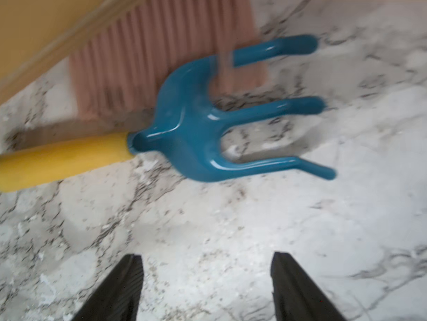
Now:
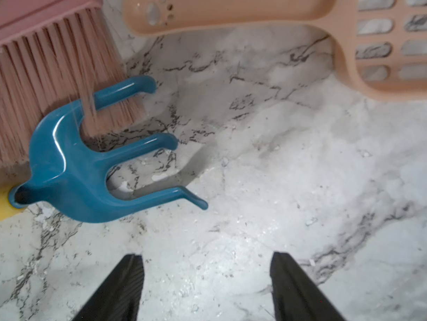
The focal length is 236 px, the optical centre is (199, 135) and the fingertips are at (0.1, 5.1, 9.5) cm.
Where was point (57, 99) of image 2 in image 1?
[188, 54]
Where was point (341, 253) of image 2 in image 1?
out of view
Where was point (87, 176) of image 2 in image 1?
[202, 133]
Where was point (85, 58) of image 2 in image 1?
[228, 15]
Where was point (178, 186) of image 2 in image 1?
[292, 156]
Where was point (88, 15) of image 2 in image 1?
out of view
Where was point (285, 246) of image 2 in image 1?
[388, 233]
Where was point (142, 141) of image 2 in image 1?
[271, 105]
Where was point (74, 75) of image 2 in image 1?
[215, 31]
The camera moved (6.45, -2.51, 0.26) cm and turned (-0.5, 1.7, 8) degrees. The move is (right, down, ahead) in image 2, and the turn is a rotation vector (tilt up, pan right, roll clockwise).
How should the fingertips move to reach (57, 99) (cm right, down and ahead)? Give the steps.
Same point in image 1: (188, 54)
Lens distortion: small
Corrected for the turn = (188, 54) rotated by (0.5, -1.7, -8) degrees = (170, 54)
Parallax in x = 170 - 57 = 113 px
Pixels from centre = 170 - 199 = -29 px
Depth = (focal length * move right - pixels from centre * move ahead) / parallax = (236 * 6.45 - (-29) * 0.26) / 113 = (1522.2 - (-7.54)) / 113 = 1529.74 / 113 = 13.5 cm
Right of the camera: about -8.2 cm
Down from the camera: about -1.9 cm
From the fingertips = (right, down, depth) - fingertips = (-8.2, -1.9, 13.5) - (0.1, 5.1, 9.5) = (-8.3, -7.0, 4.0) cm
Between the fingers? no
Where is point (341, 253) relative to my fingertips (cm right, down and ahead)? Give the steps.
Same point in image 1: out of view, so can't triangulate
Estimated depth: about 14.1 cm
Right of the camera: about 8.5 cm
Down from the camera: about 6.6 cm
From the fingertips = (right, down, depth) - fingertips = (8.5, 6.6, 14.1) - (0.1, 5.1, 9.5) = (8.4, 1.5, 4.6) cm
Between the fingers? no
